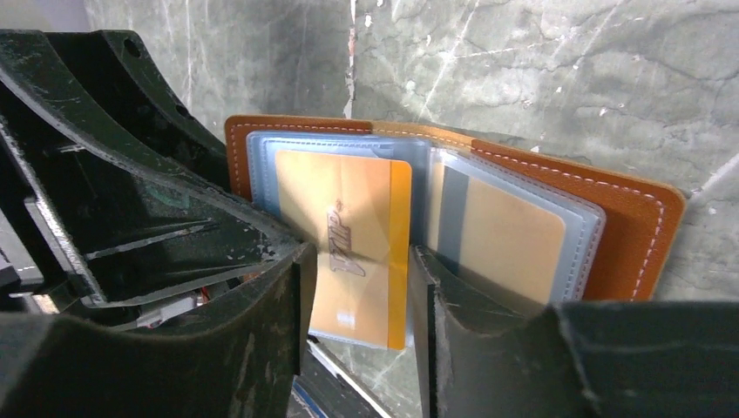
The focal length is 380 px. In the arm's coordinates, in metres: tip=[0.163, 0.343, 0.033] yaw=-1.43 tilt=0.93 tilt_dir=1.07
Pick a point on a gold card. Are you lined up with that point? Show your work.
Gold card: at (345, 193)
Going straight down, the gripper lands at: (361, 254)
Offset right in the picture: about -0.003 m
Offset up in the picture: about 0.026 m
Picture right, in the arm's axes = (cos(yaw), sin(yaw)) = (cos(-1.43), sin(-1.43)) = (0.140, -0.990)
Picture up, in the arm's axes = (-sin(yaw), cos(yaw)) = (0.990, 0.140)
Move = offset right * picture right + offset up * picture up = -0.003 * (0.140, -0.990) + 0.026 * (0.990, 0.140) = (0.025, 0.007) m
Target = tip + move = (0.163, 0.343) + (0.025, 0.007) = (0.188, 0.350) m
Length of the move = sqrt(0.025^2 + 0.007^2) = 0.026 m
Lined up (within 0.02 m)? 0.026 >= 0.02, so no
